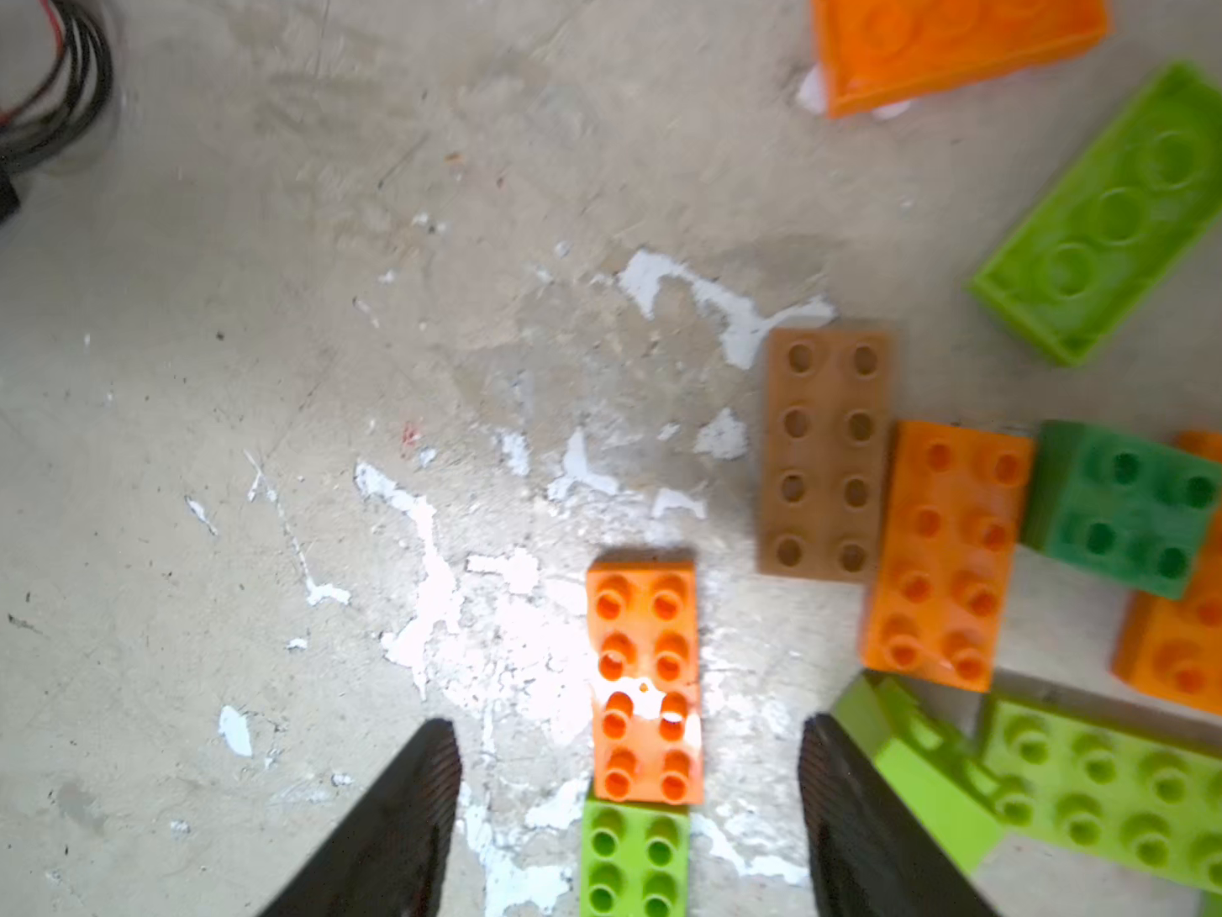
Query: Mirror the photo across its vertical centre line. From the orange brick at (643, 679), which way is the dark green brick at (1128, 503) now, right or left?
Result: left
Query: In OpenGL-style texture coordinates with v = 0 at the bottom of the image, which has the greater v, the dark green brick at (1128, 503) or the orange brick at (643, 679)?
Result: the dark green brick
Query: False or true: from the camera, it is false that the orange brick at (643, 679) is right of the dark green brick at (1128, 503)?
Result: true
